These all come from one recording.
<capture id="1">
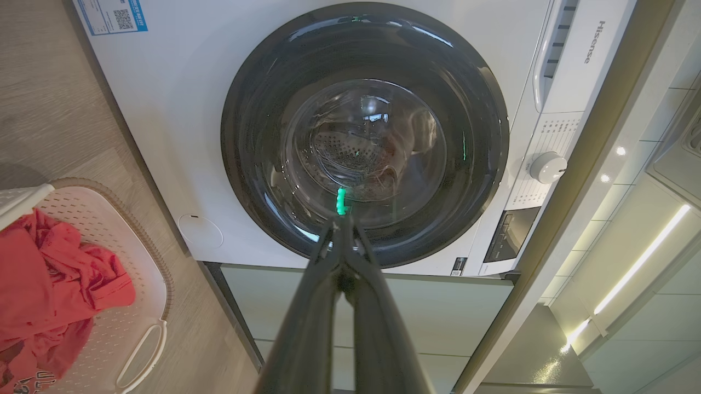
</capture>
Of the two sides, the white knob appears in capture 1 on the right.
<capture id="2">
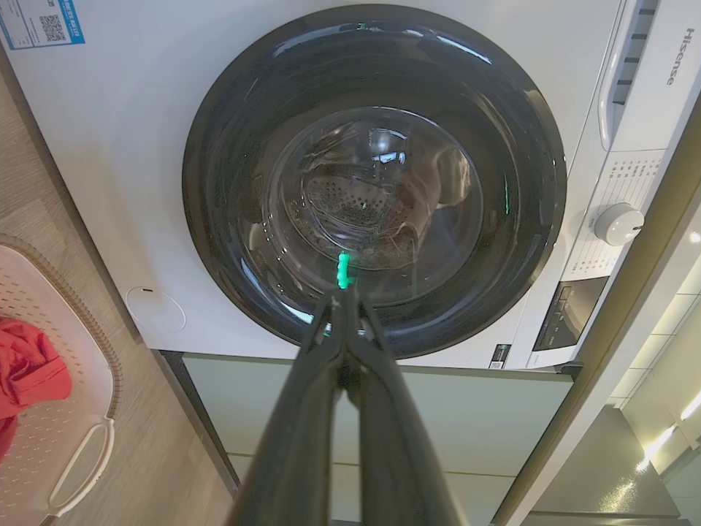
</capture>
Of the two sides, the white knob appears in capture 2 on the right.
